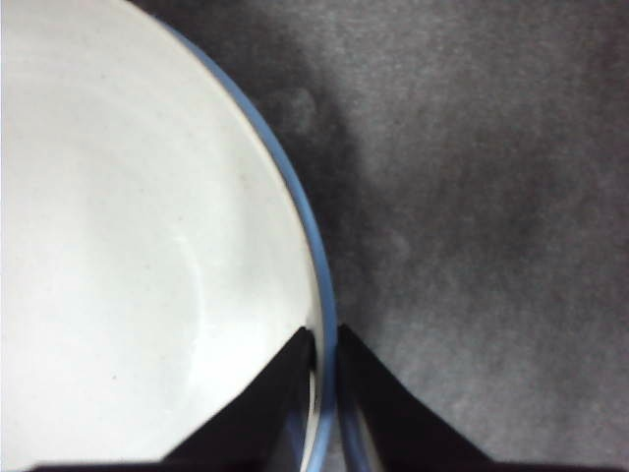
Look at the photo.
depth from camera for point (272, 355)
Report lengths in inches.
5.4 in
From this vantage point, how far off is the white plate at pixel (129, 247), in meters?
0.146 m
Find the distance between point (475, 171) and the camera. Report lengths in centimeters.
12.8 cm
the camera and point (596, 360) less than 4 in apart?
No
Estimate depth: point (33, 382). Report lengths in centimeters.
15.9 cm
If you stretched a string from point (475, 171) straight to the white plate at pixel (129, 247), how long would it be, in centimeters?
11.1 cm
